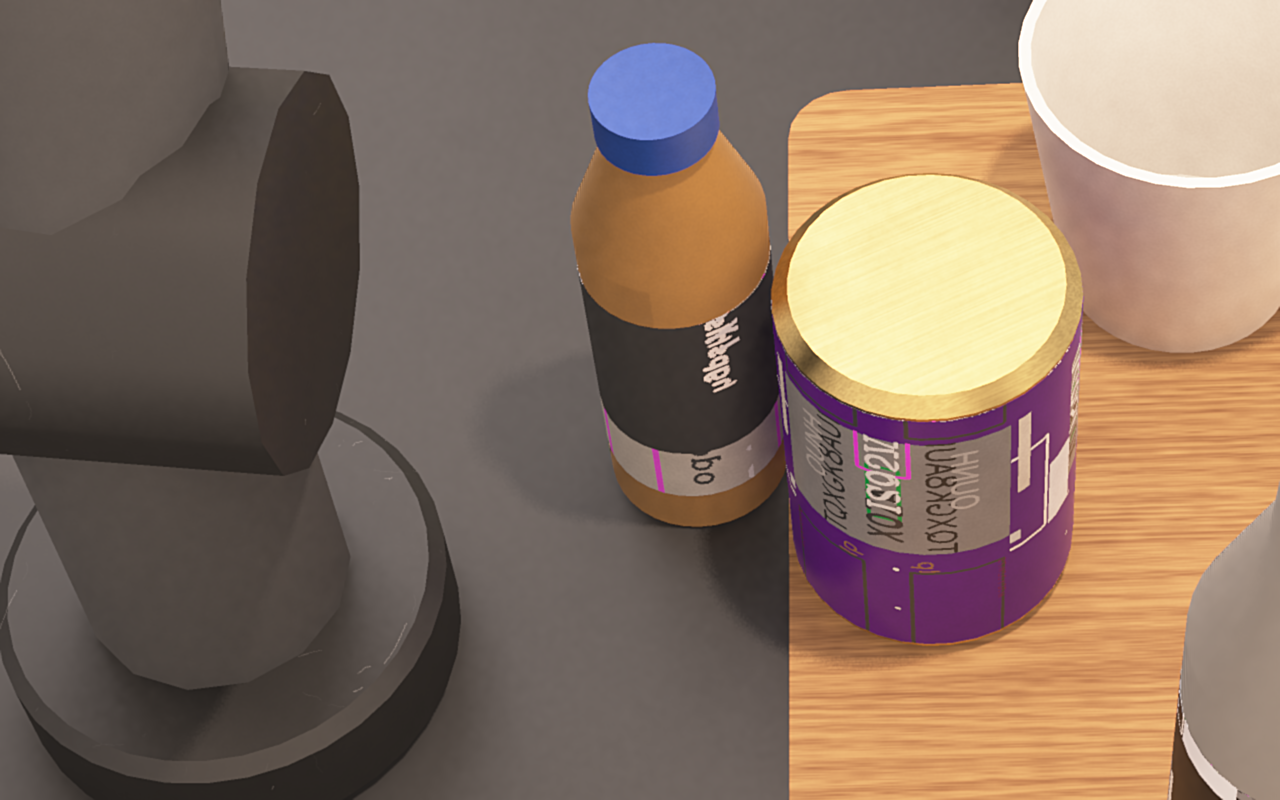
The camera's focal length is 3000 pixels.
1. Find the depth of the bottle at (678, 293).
0.727m.
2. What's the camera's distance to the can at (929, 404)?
0.694m.
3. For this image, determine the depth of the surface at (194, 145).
0.627m.
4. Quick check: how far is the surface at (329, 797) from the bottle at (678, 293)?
0.159m.
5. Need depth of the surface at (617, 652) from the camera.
0.791m.
